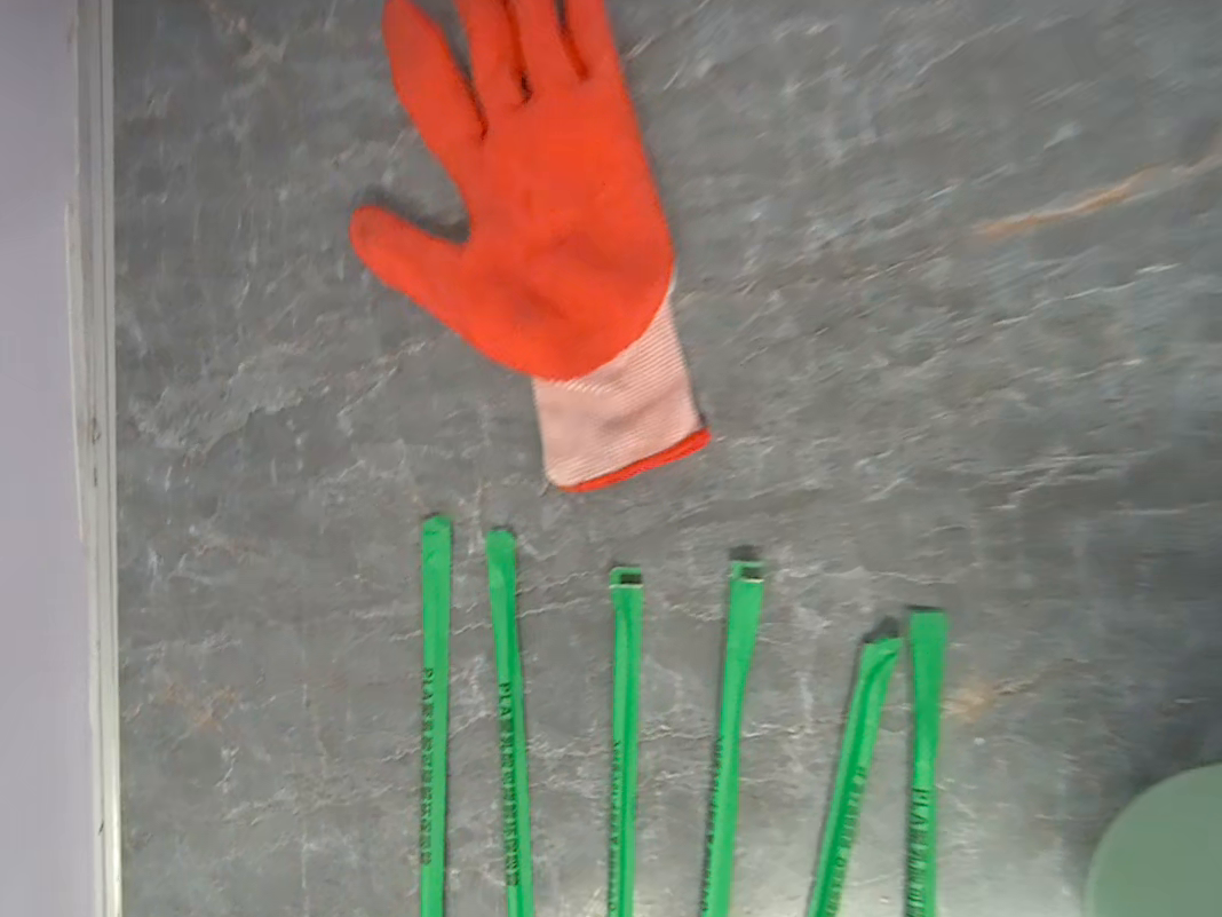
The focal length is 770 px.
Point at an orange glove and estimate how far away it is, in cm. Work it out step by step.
Location: (553, 285)
Edge pixels: (356, 247), (647, 165)
Apparent span = √((647 - 356)² + (247 - 165)²) = 302 px
True span ≈ 13.0 cm
Distance = focal length × true span / apparent span = 770 × 13.0 / 302 = 33.1 cm
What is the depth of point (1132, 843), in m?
0.282
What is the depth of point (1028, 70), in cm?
28.3
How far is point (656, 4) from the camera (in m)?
0.315
